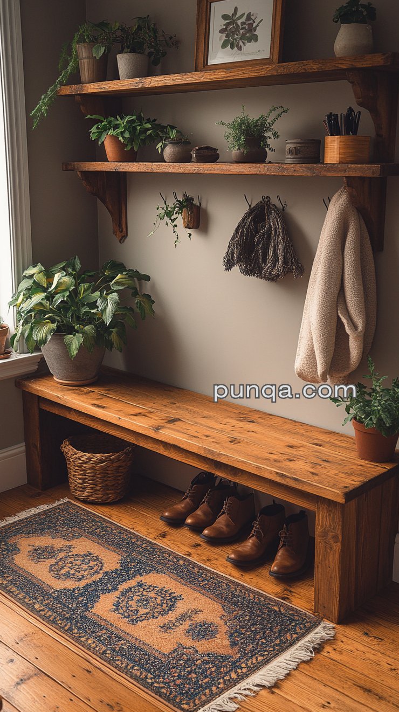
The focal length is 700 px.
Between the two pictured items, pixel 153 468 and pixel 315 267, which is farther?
pixel 153 468

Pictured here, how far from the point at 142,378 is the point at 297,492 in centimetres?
124

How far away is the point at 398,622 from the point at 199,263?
159 centimetres

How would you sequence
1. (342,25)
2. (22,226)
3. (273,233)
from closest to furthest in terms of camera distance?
(342,25), (273,233), (22,226)

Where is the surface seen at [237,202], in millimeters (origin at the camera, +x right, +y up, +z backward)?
(152, 611, -2809)

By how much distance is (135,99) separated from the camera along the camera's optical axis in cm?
314

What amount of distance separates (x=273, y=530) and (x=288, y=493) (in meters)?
0.44

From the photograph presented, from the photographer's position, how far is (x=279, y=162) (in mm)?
2577

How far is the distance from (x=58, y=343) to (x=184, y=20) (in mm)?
1418

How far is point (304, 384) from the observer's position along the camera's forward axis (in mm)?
2737

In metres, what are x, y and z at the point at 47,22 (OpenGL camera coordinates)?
(-0.67, 1.47, -3.10)

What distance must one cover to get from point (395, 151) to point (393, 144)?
0.09ft

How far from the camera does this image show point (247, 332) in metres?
2.90

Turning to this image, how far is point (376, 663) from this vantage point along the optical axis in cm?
213

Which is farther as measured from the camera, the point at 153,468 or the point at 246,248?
the point at 153,468

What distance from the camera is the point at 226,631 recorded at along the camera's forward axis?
226cm

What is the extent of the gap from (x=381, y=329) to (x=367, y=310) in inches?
4.1

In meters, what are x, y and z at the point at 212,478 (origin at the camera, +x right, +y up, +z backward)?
(0.05, -0.53, -3.05)

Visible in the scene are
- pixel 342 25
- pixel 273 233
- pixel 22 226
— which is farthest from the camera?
pixel 22 226

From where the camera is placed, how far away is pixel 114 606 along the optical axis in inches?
94.2

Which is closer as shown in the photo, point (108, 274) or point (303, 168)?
point (303, 168)

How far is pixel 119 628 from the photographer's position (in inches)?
89.9

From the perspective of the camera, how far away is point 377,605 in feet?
7.96
